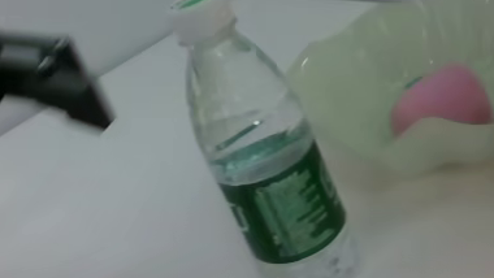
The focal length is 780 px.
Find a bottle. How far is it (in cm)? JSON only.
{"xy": [268, 160], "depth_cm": 40.6}
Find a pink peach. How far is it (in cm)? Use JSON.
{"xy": [443, 99], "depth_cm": 48.6}
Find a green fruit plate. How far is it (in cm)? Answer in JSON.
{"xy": [352, 87], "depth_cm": 59.3}
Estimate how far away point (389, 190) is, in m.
0.500
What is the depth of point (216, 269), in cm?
49.6
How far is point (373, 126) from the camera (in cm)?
56.3
